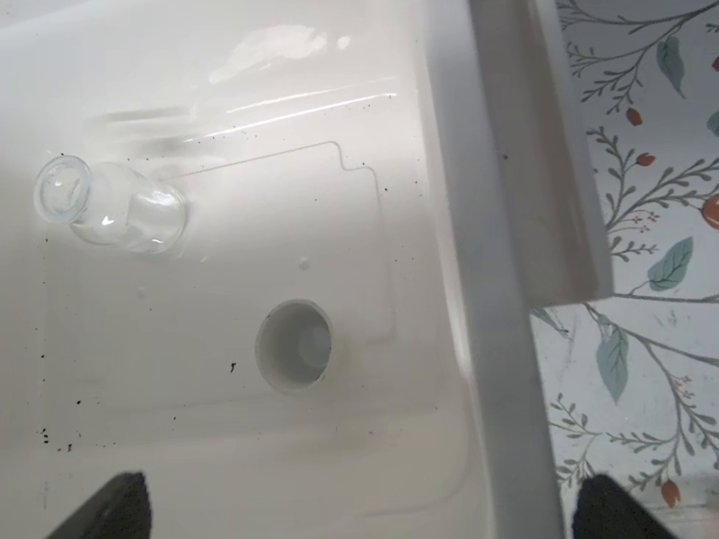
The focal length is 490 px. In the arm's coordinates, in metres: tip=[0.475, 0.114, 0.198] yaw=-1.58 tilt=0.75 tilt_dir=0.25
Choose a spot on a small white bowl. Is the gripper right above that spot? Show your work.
Small white bowl: pixel (294, 348)
Spot straight below the gripper: (435, 408)
Error right in the image ≈ -0.080 m
Error up in the image ≈ 0.029 m
Image right, in the arm's axes = (cos(yaw), sin(yaw)) = (cos(-1.58), sin(-1.58)) = (-0.009, -1.000)
Image up, in the arm's axes = (-sin(yaw), cos(yaw)) = (1.000, -0.009)
Move = error right * image right + error up * image up = -0.080 * (-0.009, -1.000) + 0.029 * (1.000, -0.009) = (0.030, 0.080) m
Goal = tip + move = (0.475, 0.114) + (0.030, 0.080) = (0.505, 0.194) m
Distance to move = sqrt(0.030^2 + 0.080^2) = 0.085 m
Lined up (within 0.02 m)? 0.085 >= 0.02, so no
